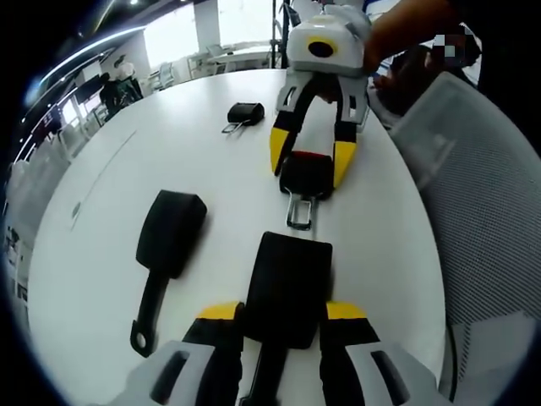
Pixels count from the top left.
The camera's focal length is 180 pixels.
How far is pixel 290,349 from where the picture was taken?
Around 10.3 cm.
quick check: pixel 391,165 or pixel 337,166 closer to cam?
Pixel 337,166.
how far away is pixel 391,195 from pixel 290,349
Around 18.5 cm.
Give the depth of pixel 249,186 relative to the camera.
Around 18.1 cm.
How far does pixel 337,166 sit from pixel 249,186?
Around 9.1 cm.
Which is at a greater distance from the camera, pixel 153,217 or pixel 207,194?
Pixel 207,194.
